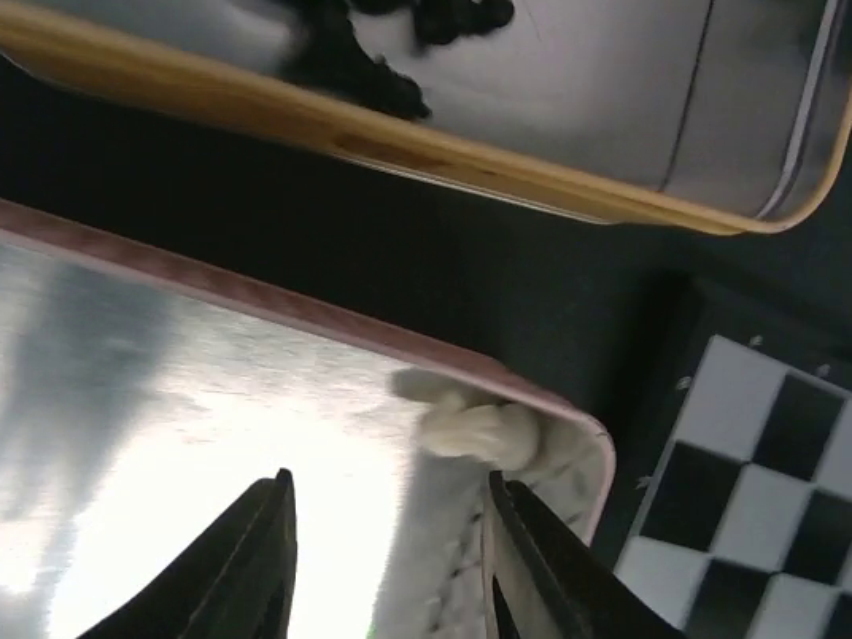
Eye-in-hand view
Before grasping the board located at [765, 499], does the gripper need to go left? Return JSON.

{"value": false}

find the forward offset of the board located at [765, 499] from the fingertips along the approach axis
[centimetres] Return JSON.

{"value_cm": 8.2}

